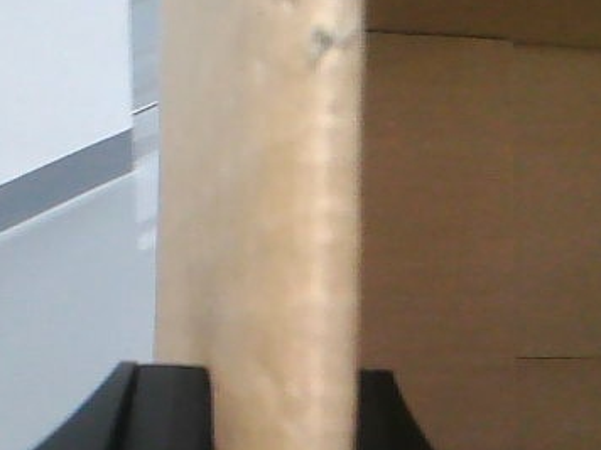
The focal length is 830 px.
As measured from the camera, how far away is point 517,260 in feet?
1.166

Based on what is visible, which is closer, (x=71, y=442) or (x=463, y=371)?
(x=71, y=442)

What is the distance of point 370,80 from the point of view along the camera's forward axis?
35.6cm

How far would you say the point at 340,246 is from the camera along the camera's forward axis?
0.081 metres

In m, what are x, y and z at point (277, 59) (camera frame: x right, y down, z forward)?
(-0.002, -0.017, 0.084)

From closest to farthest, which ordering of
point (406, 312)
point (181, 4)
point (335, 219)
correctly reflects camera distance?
point (335, 219) < point (181, 4) < point (406, 312)

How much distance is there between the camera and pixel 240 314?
0.092m

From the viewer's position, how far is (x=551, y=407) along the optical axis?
1.158 feet

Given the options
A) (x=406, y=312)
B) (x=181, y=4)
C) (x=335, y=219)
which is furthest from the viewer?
(x=406, y=312)

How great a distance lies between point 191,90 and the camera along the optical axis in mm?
136

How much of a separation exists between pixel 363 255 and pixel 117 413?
0.260 m

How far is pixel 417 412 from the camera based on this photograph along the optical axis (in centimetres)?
34.6

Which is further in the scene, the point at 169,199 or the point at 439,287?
the point at 439,287

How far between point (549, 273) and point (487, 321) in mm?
33

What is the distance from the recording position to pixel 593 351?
1.183 feet

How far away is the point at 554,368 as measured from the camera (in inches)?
13.99

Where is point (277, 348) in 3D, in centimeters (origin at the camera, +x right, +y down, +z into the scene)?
(-0.2, 1.2, 8.3)

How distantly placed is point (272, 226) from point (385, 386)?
3.3cm

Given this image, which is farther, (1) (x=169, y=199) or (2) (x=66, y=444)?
(1) (x=169, y=199)

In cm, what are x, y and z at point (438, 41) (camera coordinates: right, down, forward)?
(5.6, -7.5, 34.7)

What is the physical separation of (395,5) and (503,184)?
0.296 feet

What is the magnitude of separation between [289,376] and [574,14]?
274 millimetres

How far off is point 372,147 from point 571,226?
0.090 metres
